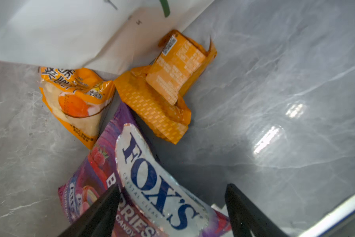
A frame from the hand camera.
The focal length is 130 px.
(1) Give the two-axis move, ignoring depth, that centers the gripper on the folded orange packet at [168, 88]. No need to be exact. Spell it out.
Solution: two millimetres to the left / sixty millimetres up
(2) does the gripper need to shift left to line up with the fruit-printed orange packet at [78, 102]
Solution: yes
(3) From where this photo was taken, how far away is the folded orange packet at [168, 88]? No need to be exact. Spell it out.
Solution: one hundred one millimetres
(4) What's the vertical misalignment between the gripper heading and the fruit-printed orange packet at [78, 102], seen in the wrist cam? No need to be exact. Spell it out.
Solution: forty-three millimetres up
